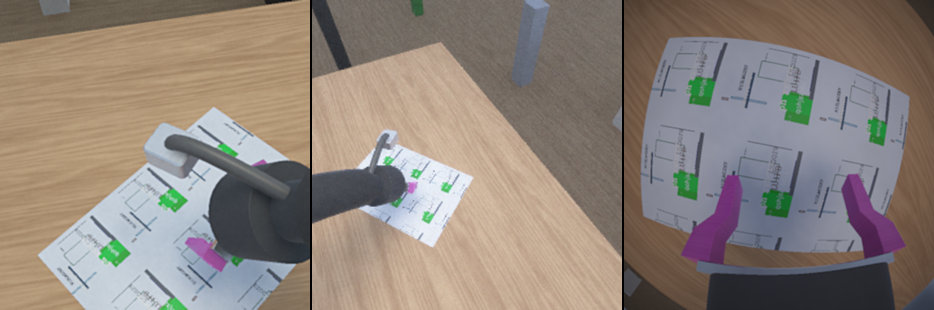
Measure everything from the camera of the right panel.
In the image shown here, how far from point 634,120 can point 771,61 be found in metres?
0.161

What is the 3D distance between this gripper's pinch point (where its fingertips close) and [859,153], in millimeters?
90

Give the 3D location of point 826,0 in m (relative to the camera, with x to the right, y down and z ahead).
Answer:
(0.059, -0.189, 0.133)

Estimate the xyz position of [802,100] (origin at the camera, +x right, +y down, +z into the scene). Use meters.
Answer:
(0.021, -0.050, 0.145)

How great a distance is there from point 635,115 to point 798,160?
0.184 meters

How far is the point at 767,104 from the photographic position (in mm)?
143

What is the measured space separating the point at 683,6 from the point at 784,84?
0.559 feet

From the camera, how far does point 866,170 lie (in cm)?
16.0

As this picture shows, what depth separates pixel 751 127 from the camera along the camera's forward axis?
0.473ft

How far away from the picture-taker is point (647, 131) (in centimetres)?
13.3

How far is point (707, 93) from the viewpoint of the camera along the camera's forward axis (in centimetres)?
13.6

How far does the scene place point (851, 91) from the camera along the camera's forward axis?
0.149 metres

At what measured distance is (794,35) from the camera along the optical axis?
13.7 centimetres

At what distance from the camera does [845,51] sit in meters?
0.143

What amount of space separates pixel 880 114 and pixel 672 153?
22.1 cm

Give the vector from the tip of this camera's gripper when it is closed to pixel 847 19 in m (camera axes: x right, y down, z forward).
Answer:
(0.072, -0.182, 0.030)

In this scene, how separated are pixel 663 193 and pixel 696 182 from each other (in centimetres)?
4.5

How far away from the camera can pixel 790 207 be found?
0.156m

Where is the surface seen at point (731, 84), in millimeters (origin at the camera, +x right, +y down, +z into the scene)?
(-44, -64, 137)

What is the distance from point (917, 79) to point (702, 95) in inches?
10.62
